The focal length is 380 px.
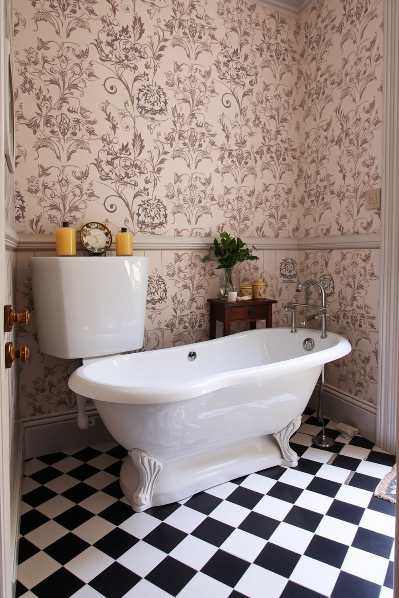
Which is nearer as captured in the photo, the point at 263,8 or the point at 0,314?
the point at 0,314

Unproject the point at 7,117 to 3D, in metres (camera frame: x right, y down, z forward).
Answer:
(-0.72, -0.68, 1.42)

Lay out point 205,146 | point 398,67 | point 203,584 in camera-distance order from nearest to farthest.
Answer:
point 203,584 → point 398,67 → point 205,146

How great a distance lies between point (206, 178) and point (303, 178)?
75 cm

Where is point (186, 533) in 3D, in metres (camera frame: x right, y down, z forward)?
(-0.05, 0.88, 1.42)

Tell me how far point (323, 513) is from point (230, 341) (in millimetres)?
980

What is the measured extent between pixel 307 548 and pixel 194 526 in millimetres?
419

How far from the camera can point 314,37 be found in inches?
97.3

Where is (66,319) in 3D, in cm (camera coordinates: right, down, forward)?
(-61, 9, 175)

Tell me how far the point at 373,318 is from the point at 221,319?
0.86 metres

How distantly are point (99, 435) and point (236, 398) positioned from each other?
0.96m

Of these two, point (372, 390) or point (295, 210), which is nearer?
point (372, 390)

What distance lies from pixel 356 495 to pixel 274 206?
1.79 metres

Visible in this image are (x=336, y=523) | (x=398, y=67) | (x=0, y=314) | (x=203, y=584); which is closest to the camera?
(x=0, y=314)

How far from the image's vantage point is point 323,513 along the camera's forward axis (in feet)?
5.00

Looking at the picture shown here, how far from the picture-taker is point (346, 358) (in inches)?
91.6

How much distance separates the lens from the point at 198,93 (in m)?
2.28

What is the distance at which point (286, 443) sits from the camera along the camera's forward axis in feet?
6.11

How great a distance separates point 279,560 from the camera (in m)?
1.28

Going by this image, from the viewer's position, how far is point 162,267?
2254 millimetres

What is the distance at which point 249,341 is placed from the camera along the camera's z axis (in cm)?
229

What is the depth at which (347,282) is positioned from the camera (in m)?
2.29
